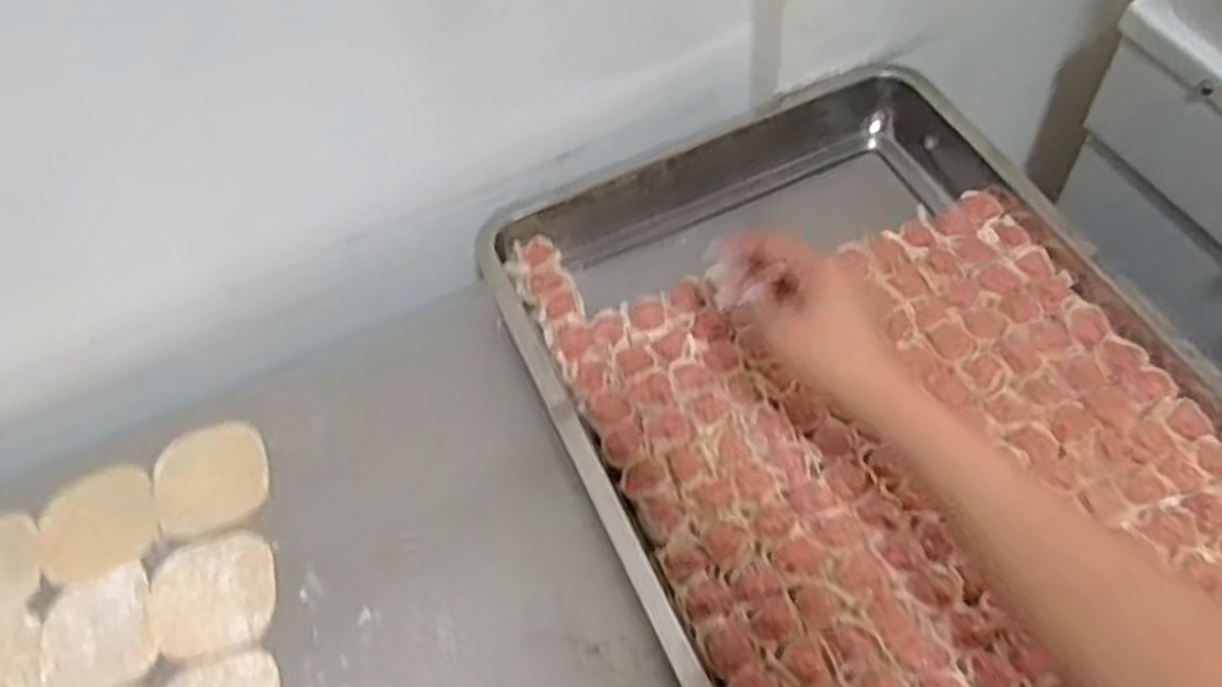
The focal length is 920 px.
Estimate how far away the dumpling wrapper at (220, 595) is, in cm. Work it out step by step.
Endpoints: (214, 539), (213, 654)
Actual span ≈ 7.6 cm
Apparent span = √((214 − 213)² + (654 − 539)²) = 115 px
Distance from the camera = focal length × actual span ÷ apparent span = 920 × 7.6 ÷ 115 = 60.8 cm
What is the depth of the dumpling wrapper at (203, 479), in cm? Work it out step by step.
Endpoints: (210, 426), (210, 532)
Actual span ≈ 7.5 cm
Apparent span = 532 − 426 = 106 px
Distance from the camera = focal length × actual span ÷ apparent span = 920 × 7.5 ÷ 106 = 65.1 cm
